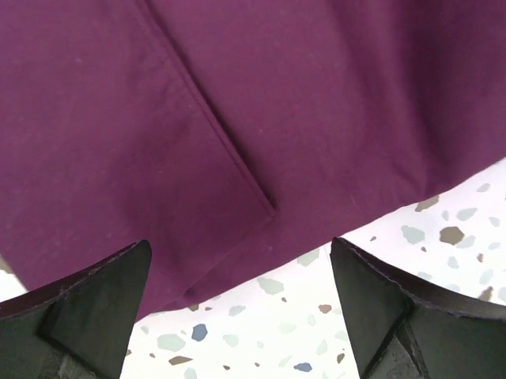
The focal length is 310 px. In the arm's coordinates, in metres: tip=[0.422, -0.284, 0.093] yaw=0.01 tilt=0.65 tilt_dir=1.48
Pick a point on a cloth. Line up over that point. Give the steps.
Cloth: pixel (178, 125)
Going straight down, the gripper lands at: (237, 210)
Gap right in the image ≈ -0.034 m
Gap up in the image ≈ 0.055 m
Image right, in the arm's axes = (cos(yaw), sin(yaw)) = (cos(0.01), sin(0.01)) = (1.000, 0.010)
Image up, in the arm's axes = (-sin(yaw), cos(yaw)) = (-0.010, 1.000)
Move = gap right × image right + gap up × image up = -0.034 × (1.000, 0.010) + 0.055 × (-0.010, 1.000) = (-0.035, 0.055) m
Goal = tip + move = (0.422, -0.284) + (-0.035, 0.055) = (0.387, -0.229) m
Distance to move = √((-0.035)² + 0.055²) = 0.065 m
Lined up to begin with (within 0.02 m)? 0.065 ≥ 0.02, so no
